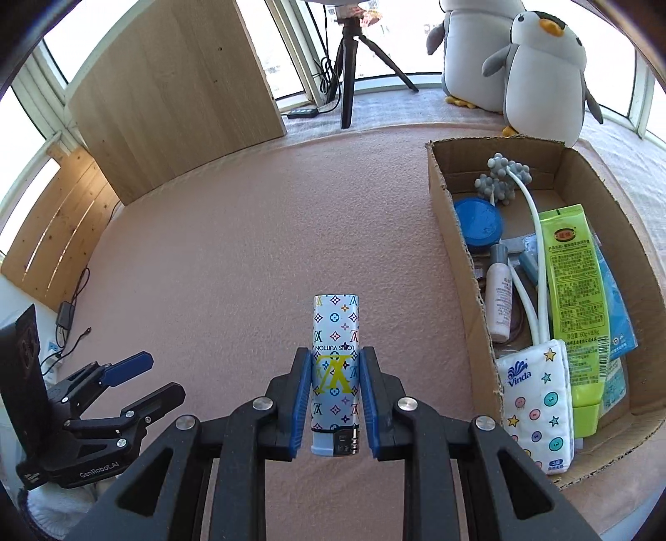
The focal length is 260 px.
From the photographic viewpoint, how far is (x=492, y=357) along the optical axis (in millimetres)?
103

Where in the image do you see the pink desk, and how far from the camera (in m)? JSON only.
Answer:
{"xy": [229, 258], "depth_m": 0.275}

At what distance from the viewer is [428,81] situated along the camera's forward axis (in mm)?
360

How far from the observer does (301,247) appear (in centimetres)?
25.1

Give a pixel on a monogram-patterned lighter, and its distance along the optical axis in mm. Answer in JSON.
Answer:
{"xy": [335, 366], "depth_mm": 116}

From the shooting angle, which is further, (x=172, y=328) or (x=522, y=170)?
(x=172, y=328)

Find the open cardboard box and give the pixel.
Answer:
(462, 266)

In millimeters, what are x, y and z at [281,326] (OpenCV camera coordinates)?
(-46, 32, 216)

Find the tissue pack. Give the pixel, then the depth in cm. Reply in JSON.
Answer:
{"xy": [537, 400], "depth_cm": 9.3}

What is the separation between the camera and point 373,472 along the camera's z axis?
0.143m

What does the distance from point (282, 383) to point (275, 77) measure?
58.8 cm

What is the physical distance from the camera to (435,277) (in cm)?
19.7

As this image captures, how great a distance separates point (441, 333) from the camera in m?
0.176

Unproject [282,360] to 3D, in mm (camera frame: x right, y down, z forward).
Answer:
(-43, 58, 202)

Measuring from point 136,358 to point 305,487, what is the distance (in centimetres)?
18.5

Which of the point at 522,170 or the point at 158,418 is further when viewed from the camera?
the point at 522,170

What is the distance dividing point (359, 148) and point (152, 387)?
39.6 centimetres

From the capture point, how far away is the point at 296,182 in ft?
1.003

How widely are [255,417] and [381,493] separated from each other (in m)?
0.131

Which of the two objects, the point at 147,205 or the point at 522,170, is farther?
the point at 147,205

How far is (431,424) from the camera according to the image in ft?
0.222
